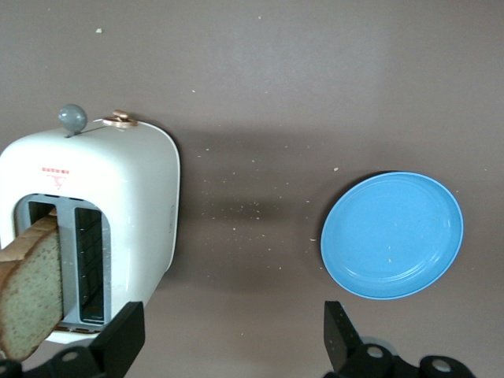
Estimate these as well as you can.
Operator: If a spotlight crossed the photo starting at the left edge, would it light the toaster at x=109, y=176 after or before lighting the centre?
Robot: Before.
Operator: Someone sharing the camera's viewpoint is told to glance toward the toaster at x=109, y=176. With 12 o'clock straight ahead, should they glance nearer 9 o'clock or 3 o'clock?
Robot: 9 o'clock.
